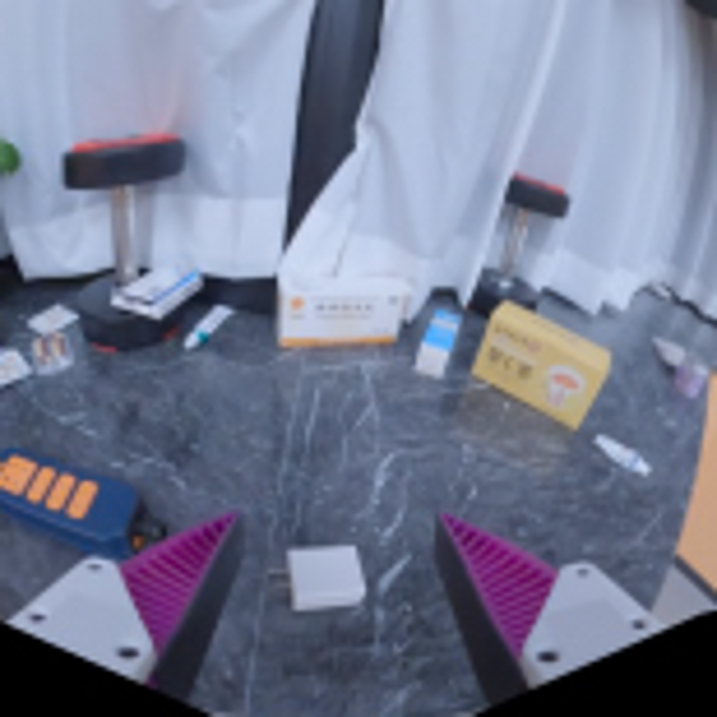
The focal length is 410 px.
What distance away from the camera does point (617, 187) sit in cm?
69.0

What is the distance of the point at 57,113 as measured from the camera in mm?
354

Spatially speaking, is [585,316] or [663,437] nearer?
[663,437]

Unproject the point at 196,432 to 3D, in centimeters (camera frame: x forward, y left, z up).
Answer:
(38.7, 16.5, -7.6)

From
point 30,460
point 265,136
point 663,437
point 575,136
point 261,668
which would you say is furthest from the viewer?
point 575,136

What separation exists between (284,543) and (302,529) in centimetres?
2.1

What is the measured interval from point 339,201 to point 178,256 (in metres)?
0.248

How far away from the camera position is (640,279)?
3.825 feet

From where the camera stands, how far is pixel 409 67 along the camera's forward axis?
417mm

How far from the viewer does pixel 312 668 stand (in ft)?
0.713

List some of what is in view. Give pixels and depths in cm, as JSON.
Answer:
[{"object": "yellow box", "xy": [543, 358], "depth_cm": 48.6}, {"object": "small white square charger", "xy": [326, 575], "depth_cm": 25.8}, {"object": "orange power strip", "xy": [67, 497], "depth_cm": 24.8}, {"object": "dark marble table", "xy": [381, 451], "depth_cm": 41.2}]

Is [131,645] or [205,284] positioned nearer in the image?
[131,645]

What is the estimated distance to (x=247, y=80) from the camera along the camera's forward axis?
38.8cm

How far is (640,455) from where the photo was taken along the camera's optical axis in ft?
1.518

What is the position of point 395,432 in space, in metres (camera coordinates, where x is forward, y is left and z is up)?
(0.439, -0.041, -0.081)

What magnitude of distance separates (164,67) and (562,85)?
666 millimetres

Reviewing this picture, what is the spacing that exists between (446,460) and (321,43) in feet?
1.714

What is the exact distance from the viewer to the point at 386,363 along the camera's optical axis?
0.549 metres
